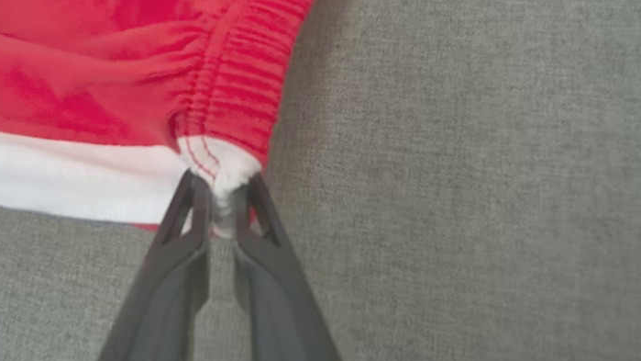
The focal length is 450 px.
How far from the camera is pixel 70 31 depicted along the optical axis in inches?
5.95

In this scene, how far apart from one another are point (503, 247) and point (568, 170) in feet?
0.092

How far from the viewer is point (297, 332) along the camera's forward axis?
0.212 feet

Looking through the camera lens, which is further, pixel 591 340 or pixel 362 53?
pixel 362 53

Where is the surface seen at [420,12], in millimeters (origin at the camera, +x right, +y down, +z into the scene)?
(33, -56, 152)

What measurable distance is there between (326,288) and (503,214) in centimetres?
5.3

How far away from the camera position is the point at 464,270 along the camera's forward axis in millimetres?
133

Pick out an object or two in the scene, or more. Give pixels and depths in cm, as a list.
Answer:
- garment (35,20): 15.6 cm

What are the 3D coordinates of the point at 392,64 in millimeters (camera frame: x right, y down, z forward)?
(23, -37, 148)

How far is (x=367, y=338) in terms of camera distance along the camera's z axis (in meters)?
0.132

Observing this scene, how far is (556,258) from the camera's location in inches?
5.20

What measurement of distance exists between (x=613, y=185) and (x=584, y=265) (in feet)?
0.077

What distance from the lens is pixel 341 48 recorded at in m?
0.151

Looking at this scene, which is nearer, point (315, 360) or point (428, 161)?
point (315, 360)

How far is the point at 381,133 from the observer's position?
14.3cm

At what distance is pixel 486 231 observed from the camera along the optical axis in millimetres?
135

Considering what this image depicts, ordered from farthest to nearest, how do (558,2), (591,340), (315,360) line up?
(558,2) > (591,340) > (315,360)
